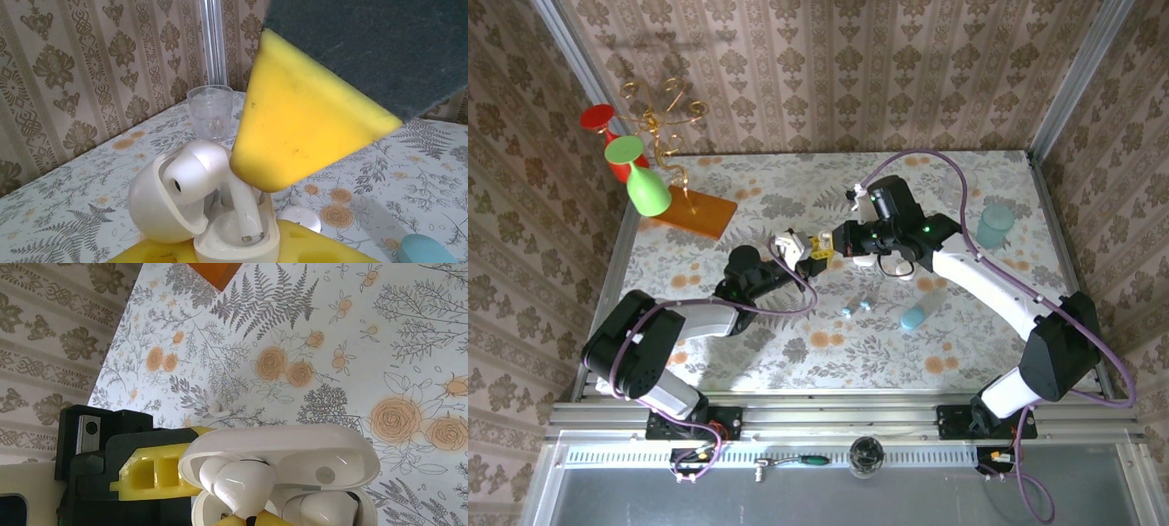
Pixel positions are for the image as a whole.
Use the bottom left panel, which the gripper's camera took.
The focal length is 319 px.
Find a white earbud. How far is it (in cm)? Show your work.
Location: (238, 489)
Edge pixels: (225, 503), (246, 461)
Apparent span = √((246 - 225)² + (503 - 461)²) = 47 px
Actual span ≈ 1.4 cm
Distance from the camera = focal length × actual span / apparent span = 319 × 1.4 / 47 = 9.5 cm
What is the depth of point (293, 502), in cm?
10.9
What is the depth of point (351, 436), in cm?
8.8
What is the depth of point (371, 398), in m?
0.290
